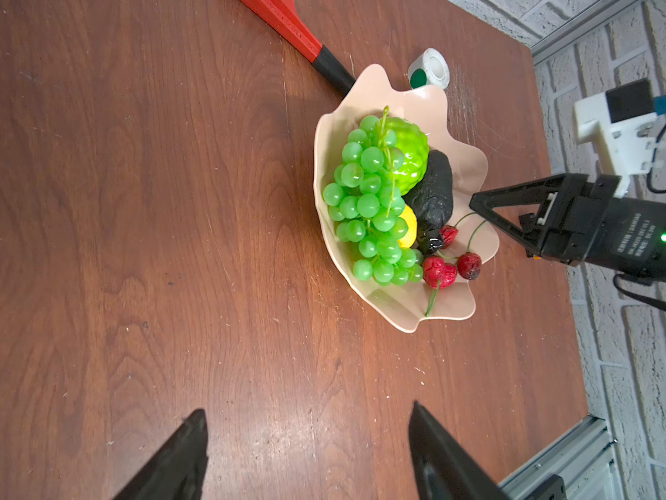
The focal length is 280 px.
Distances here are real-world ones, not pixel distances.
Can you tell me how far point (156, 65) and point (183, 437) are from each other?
0.281m

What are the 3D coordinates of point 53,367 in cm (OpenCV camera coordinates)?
(-19.1, 7.5, 17.3)

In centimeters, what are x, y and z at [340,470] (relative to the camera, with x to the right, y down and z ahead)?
(0.7, 20.8, 27.8)

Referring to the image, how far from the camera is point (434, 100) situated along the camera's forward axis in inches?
13.25

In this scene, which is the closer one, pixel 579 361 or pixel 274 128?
pixel 274 128

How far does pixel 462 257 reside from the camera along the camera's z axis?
339 millimetres

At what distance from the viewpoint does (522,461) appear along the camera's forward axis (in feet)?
1.466

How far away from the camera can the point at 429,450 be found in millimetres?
78

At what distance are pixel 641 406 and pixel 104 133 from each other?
920 millimetres

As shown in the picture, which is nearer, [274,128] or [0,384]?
[0,384]

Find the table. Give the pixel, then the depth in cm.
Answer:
(90, 216), 19.6 cm

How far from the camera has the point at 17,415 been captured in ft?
0.528

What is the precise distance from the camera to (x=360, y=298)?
32.0 cm

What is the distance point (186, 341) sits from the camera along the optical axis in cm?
22.0

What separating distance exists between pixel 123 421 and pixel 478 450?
0.431 meters

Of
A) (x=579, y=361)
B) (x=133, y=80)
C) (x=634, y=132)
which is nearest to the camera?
(x=133, y=80)

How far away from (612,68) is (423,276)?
24.78 inches

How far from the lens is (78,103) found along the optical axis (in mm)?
202
